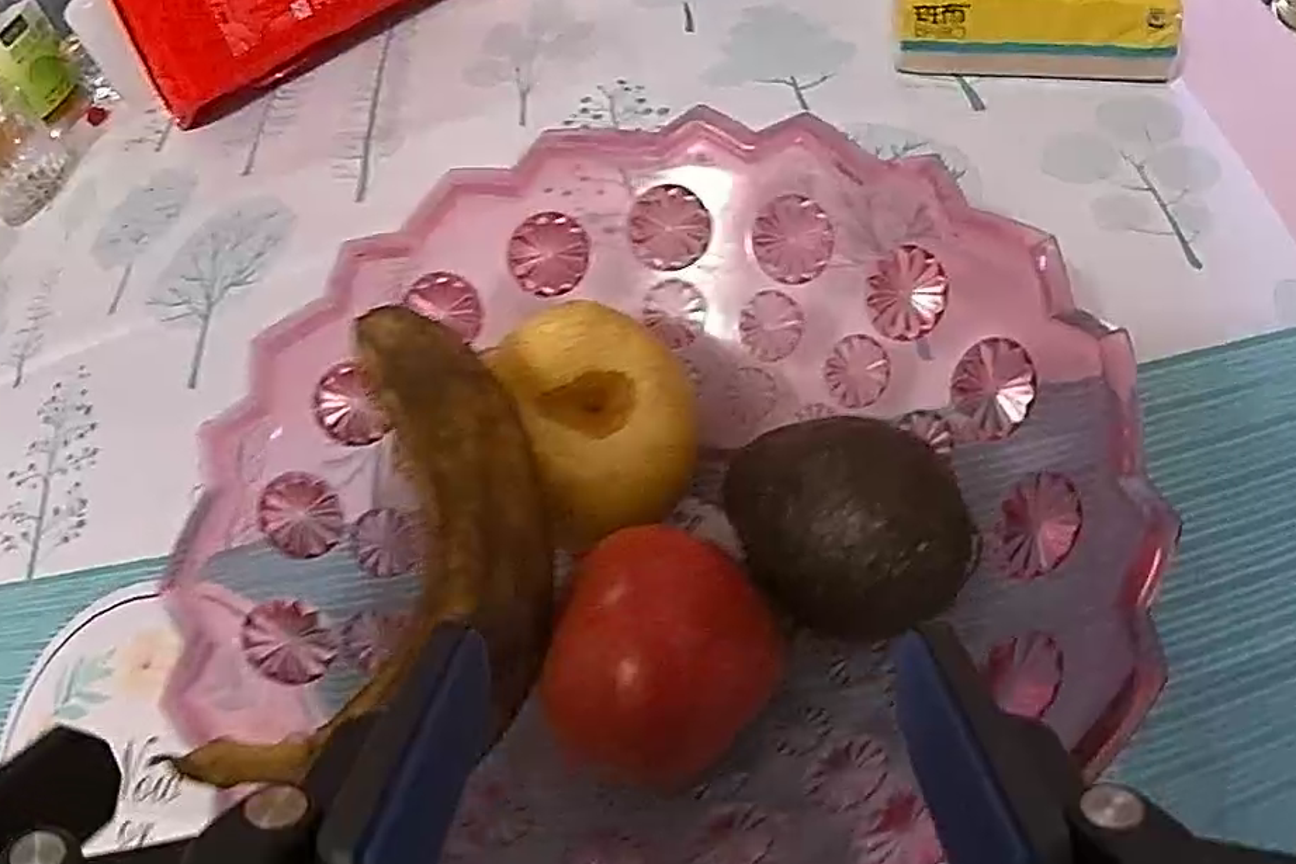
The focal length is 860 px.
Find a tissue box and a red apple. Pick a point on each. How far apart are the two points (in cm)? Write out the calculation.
Tissue box: at (1033, 3), depth ≈ 32.1 cm
Red apple: at (661, 670), depth ≈ 18.8 cm
Difference in the image plane ≈ 28.3 cm
Depth difference = 32.1 − 18.8 = 13.3 cm
Distance = √(difference in the image plane² + depth difference²) = √(28.3² + 13.3²) = 31.3 cm
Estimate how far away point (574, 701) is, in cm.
19.2
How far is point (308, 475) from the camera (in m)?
0.258
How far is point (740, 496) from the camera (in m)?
0.226
